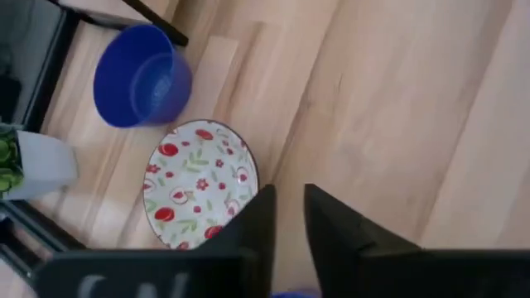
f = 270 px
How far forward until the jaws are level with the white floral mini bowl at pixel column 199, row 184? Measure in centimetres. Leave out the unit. 16.8
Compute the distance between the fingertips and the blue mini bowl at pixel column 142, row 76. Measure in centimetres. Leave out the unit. 30.7
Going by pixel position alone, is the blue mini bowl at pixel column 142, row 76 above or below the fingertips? above
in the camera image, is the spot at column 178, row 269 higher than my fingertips no
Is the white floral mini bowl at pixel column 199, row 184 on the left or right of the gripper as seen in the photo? left
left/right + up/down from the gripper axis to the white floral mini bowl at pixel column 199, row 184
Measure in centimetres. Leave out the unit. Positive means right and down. -8.5, 7.9
